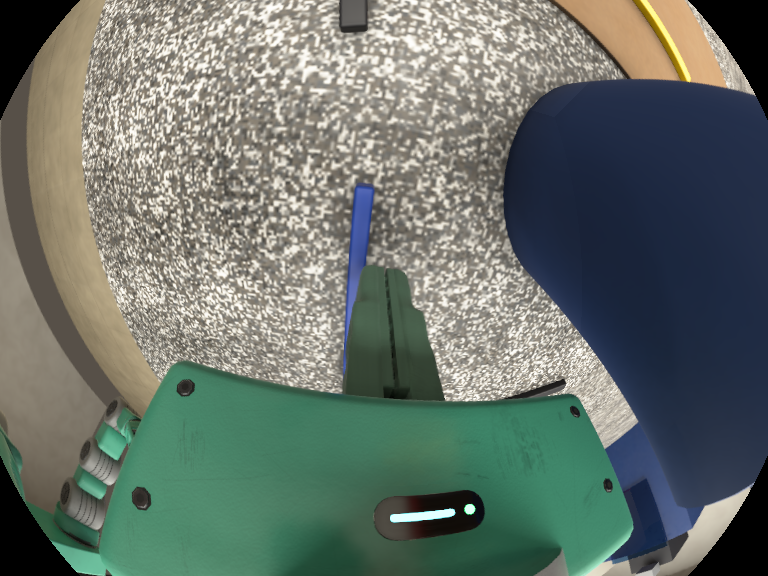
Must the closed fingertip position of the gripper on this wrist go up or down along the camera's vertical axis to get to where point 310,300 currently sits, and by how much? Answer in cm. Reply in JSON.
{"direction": "down", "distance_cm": 2.0}

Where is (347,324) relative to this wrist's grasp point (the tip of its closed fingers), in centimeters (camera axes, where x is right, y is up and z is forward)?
(-2.1, -3.5, 1.6)

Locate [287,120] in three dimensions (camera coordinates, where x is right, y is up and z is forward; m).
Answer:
(-0.051, 0.088, 0.106)

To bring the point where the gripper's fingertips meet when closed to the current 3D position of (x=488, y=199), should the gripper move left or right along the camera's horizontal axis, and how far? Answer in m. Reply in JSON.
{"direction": "right", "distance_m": 0.064}

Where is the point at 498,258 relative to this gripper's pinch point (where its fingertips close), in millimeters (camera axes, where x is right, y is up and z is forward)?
(78, 8, 10)

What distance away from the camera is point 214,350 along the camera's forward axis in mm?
195

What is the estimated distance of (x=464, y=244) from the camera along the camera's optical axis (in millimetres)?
149

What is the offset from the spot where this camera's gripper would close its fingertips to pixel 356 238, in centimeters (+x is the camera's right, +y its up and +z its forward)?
(-1.2, 1.5, -1.5)

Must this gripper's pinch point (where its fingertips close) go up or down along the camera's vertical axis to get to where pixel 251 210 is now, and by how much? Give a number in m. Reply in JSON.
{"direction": "up", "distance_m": 0.035}

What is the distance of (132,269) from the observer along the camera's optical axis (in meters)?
0.144

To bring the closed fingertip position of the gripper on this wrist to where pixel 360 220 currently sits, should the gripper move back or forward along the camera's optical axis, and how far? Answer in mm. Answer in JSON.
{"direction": "back", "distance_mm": 21}

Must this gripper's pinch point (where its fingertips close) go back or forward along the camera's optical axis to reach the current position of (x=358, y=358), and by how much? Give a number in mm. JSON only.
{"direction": "back", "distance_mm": 75}

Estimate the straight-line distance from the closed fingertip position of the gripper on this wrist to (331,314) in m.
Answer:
0.054

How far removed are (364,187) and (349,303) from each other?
70 mm

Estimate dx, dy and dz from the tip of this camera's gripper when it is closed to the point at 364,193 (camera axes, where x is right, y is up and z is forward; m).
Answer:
(-0.007, 0.035, -0.028)

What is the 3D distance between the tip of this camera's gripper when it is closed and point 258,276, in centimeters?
8.3

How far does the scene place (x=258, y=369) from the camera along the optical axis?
0.684 ft

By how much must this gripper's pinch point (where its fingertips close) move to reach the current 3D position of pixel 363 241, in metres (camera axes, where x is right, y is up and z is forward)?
(-0.008, 0.013, -0.014)
